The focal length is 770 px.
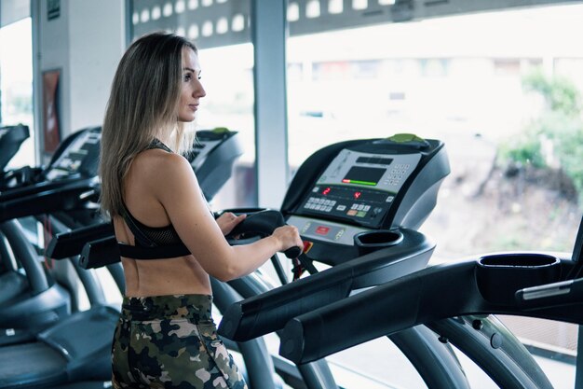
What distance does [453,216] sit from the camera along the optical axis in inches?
139

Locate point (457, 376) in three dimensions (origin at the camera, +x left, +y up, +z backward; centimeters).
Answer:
(-39, -42, -177)

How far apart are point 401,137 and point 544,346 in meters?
1.22

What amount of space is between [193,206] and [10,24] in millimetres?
6543

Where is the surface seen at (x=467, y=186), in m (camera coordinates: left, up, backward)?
(-0.77, 0.04, -3.37)

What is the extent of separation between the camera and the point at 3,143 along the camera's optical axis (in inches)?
190

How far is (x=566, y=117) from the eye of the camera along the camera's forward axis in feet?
8.91

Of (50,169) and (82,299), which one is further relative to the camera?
(82,299)

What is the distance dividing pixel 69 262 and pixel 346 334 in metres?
4.31

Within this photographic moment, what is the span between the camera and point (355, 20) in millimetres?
3523

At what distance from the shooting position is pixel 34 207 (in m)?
3.35

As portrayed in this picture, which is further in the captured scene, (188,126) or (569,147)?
(569,147)

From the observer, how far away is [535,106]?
9.34 ft

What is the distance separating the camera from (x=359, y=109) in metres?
3.74

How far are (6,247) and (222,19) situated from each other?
230cm

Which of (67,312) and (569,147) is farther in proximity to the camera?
(67,312)

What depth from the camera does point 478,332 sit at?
161 centimetres

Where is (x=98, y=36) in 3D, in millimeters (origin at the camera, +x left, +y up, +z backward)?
(1296, 1056, -5133)

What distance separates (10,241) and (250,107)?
1686 mm

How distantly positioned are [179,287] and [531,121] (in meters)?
1.63

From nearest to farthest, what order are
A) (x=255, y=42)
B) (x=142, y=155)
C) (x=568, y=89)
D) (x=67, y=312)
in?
(x=142, y=155) < (x=568, y=89) < (x=255, y=42) < (x=67, y=312)

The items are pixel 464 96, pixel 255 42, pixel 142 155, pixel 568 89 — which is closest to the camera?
pixel 142 155

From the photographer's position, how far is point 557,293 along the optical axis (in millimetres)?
1116
